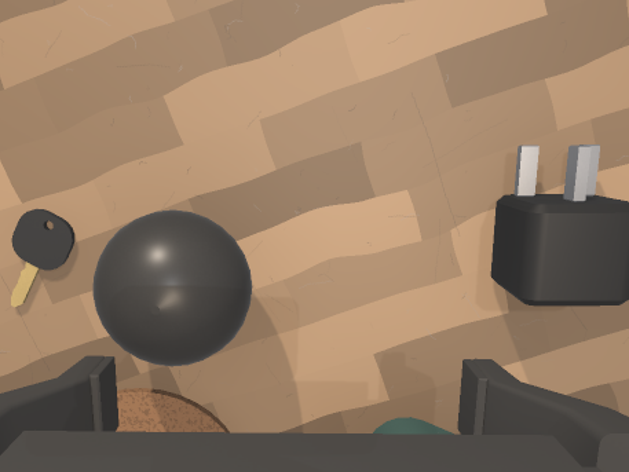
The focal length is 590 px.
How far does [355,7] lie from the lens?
225 mm

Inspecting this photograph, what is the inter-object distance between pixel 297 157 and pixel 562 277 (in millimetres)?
106

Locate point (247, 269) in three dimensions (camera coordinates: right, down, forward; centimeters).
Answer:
(-2.4, 1.2, 20.9)

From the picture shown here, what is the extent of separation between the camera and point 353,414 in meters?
0.252

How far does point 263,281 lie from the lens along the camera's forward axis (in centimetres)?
24.2

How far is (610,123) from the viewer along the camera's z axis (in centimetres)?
23.4

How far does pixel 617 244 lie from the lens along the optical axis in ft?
0.655

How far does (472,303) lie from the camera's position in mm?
245

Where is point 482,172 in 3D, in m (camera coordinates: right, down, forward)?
(0.065, -0.024, 0.236)

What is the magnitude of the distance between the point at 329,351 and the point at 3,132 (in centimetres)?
15.8

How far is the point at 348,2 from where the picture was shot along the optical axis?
225 mm

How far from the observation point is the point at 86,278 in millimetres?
240

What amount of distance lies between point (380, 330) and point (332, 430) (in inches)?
1.97
